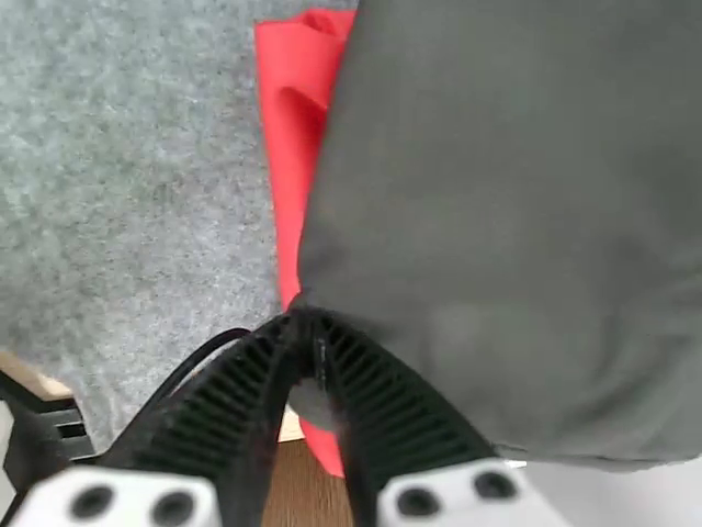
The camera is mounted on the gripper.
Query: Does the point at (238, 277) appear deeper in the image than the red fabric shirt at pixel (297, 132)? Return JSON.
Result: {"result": true}
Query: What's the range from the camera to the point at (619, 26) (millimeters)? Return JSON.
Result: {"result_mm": 127}
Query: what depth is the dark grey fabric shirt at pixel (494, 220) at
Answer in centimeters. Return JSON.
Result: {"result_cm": 14}
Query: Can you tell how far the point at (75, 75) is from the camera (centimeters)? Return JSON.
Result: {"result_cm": 14}
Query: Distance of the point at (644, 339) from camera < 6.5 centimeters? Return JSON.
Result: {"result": false}
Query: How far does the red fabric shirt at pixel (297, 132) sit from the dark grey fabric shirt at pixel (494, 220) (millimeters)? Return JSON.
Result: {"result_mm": 59}
